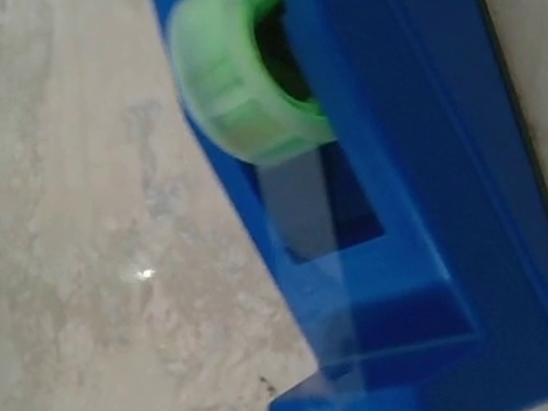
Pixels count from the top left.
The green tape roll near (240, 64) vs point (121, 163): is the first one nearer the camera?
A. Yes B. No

A

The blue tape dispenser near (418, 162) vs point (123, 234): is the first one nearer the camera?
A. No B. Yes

B

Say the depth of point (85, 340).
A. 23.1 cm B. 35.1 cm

B

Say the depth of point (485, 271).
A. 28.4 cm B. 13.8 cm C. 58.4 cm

B

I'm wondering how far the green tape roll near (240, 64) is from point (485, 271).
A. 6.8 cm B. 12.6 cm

A

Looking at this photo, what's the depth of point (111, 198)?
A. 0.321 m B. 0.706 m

A

